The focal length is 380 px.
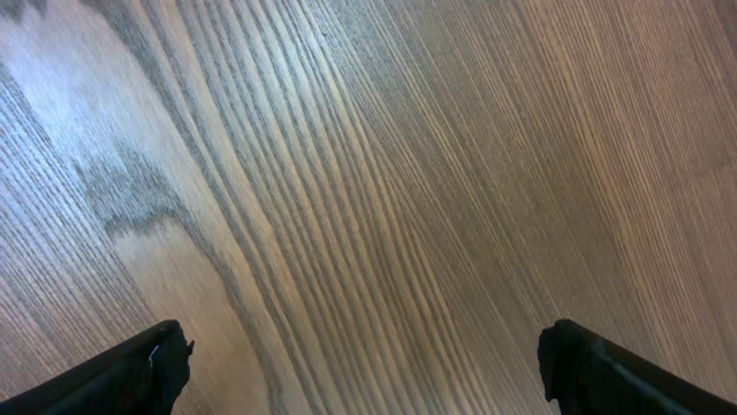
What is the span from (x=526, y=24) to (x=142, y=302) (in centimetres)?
27.3

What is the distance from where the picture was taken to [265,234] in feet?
0.686

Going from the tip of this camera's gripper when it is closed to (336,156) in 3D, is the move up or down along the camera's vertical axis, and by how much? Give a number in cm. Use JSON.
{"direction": "up", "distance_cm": 6.3}

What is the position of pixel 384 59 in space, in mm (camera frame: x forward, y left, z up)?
(212, -8, 85)

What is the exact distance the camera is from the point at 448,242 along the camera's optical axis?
0.226 meters

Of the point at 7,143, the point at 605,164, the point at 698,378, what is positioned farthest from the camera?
the point at 698,378

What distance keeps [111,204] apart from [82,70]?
6.9 cm

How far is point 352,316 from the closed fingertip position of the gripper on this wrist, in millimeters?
129

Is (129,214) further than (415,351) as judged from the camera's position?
No

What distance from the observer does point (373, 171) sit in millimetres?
216

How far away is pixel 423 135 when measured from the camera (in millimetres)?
219

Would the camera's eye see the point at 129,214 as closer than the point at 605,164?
Yes

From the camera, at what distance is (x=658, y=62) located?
0.239 meters

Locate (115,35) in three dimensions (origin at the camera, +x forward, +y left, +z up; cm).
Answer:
(19.0, 13.1, 8.9)

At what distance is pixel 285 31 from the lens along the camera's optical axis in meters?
0.203

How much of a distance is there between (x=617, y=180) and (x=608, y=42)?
0.087 metres

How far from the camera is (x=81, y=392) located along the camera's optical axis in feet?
0.204

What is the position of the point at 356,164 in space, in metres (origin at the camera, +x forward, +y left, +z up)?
(0.214, 0.008, 0.025)

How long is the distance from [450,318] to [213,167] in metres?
0.164

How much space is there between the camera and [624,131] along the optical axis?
23.9cm

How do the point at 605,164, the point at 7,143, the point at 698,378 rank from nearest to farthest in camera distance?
the point at 7,143 < the point at 605,164 < the point at 698,378

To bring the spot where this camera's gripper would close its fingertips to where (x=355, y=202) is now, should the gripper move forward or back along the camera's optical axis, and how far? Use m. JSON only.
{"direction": "forward", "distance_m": 0.120}

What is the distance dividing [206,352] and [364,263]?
0.334 ft

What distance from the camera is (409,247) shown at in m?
0.222

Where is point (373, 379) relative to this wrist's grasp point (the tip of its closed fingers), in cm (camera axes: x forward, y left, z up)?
(13.0, -0.3, -7.0)

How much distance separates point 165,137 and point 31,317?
0.385 feet

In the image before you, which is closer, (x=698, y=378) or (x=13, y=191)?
(x=13, y=191)
